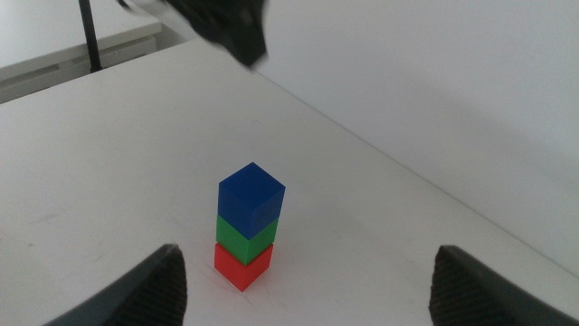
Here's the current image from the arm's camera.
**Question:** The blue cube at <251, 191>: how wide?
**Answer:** 6.9 cm

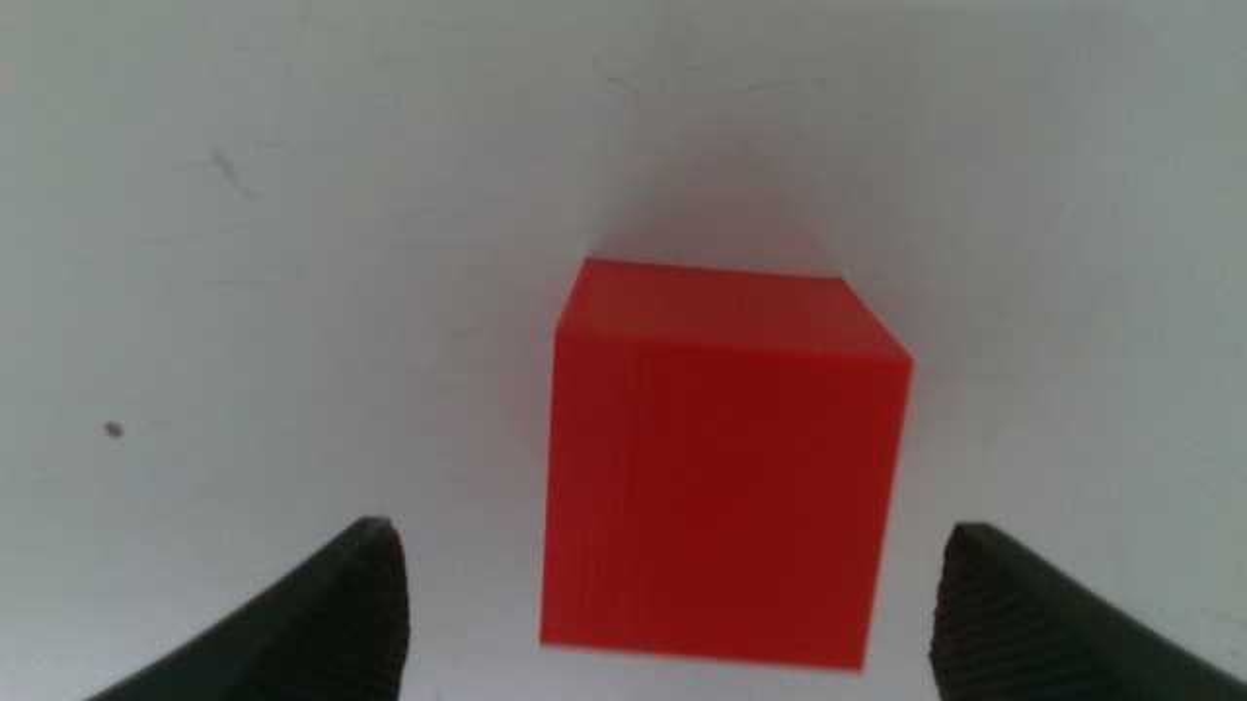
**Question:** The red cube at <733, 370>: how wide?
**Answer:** 4.7 cm

